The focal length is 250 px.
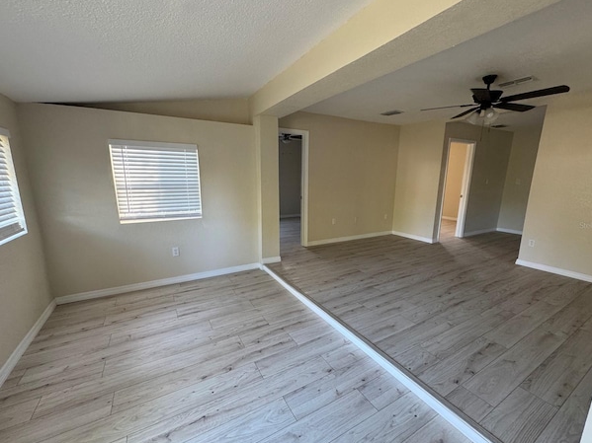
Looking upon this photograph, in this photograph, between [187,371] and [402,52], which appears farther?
[187,371]

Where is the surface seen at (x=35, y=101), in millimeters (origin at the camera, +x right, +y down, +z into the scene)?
(-2566, -1184, 2510)

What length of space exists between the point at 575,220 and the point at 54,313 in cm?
667

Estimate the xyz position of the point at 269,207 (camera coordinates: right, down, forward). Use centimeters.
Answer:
(-41, -21, 388)

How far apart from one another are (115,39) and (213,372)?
242 cm

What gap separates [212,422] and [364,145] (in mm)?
5142

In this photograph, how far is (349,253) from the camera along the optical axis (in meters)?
4.58

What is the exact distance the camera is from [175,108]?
3.30 meters

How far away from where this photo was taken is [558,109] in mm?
3469

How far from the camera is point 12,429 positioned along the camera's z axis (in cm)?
149

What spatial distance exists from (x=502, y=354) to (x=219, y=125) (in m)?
3.93

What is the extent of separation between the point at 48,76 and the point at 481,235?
25.7 feet

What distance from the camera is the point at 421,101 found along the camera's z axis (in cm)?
361

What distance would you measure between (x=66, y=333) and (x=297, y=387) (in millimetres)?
2278

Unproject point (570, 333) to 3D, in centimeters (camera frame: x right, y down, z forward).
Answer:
(256, 105, 225)

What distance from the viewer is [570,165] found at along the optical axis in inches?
134

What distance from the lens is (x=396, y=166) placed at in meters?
5.86

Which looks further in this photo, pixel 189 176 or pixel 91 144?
pixel 189 176

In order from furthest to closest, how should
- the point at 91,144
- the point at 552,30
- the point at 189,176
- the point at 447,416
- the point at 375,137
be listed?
the point at 375,137, the point at 189,176, the point at 91,144, the point at 552,30, the point at 447,416

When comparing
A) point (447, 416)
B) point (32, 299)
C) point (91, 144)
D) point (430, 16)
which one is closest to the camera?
point (430, 16)

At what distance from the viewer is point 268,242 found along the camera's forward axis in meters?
4.00

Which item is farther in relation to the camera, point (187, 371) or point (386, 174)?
point (386, 174)

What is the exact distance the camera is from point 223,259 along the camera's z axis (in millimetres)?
3774
